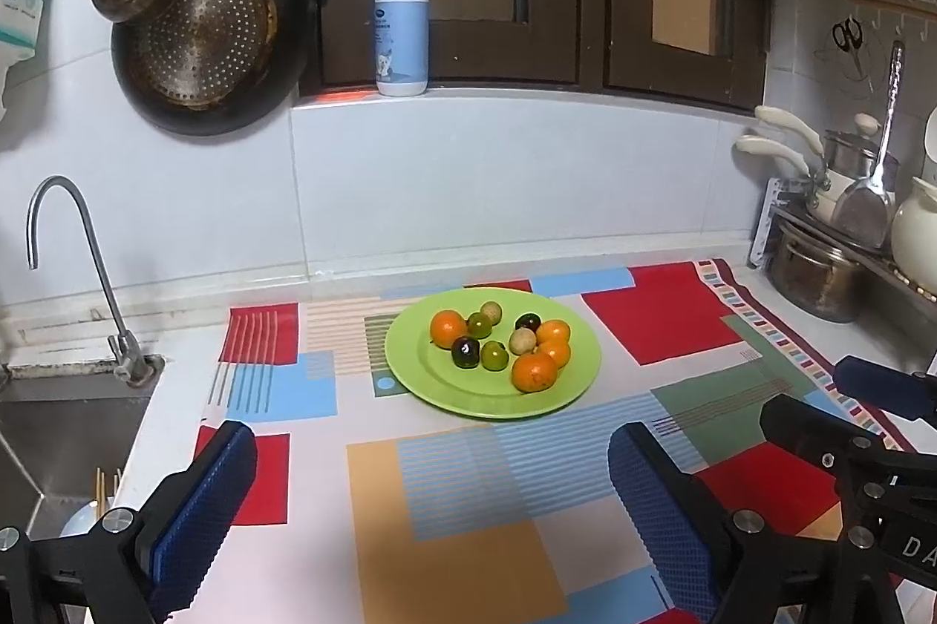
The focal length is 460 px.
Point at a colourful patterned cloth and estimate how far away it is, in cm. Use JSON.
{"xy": [453, 536], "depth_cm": 28.8}
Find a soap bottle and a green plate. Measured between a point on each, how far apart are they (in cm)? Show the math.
Soap bottle: at (401, 25), depth ~ 42.2 cm
Green plate: at (558, 392), depth ~ 39.8 cm
Offset across the image ~ 40.4 cm
Depth offset = 42.2 - 39.8 = 2.4 cm
Straight-line distance = sqrt(offset across the image**2 + depth offset**2) = sqrt(40.4**2 + 2.4**2) = 40.5 cm
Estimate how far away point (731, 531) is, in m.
0.06
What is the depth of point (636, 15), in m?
0.50
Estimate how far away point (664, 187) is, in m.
0.58
